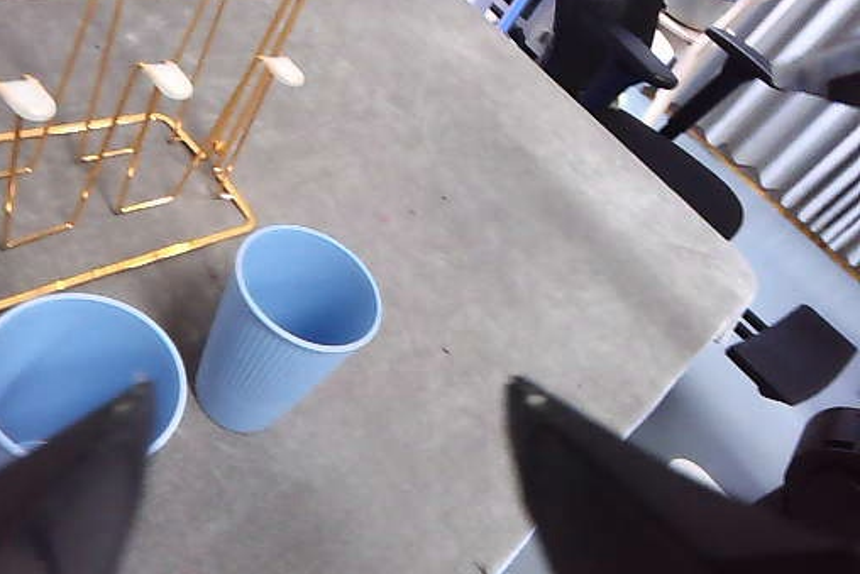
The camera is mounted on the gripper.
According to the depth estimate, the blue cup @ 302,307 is 44.9 cm from the camera.
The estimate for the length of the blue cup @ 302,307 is 11.7 cm.
